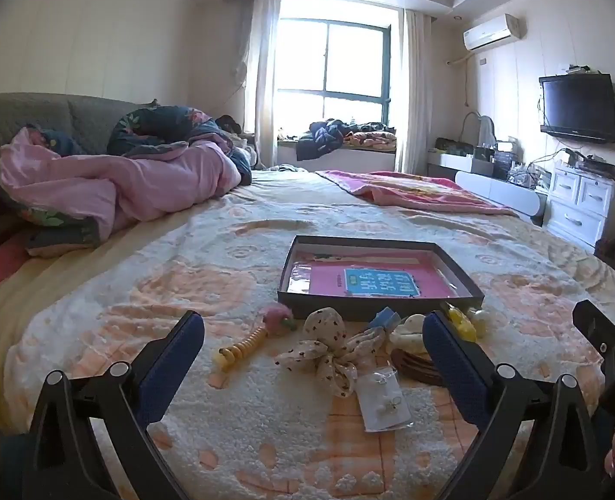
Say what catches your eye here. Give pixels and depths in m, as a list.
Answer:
- pink ball (278,320): 0.301 m
- spotted fabric bow (334,351): 0.261 m
- shallow dark box (378,301): 0.329 m

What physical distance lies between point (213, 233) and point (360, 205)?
519mm

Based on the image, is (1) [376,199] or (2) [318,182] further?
(2) [318,182]

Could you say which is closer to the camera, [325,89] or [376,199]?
[376,199]

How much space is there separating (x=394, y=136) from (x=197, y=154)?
2666mm

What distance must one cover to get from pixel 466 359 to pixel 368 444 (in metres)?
0.164

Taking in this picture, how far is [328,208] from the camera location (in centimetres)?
87.6

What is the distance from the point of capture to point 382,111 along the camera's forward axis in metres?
3.261

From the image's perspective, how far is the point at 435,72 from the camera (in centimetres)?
246.9

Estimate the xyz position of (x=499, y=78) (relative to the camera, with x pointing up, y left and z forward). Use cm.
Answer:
(177.2, -200.3, 177.8)

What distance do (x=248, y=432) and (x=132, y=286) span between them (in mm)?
332

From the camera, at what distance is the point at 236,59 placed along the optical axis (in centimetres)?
239.0

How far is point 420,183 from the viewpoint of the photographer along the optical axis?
1485 millimetres

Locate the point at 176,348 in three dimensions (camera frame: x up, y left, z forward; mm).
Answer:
(-36, 47, 84)

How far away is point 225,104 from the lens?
2.574 meters

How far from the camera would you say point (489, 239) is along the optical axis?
65.3 cm

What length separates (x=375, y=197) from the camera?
0.949 metres

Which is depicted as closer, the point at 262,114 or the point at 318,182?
the point at 318,182
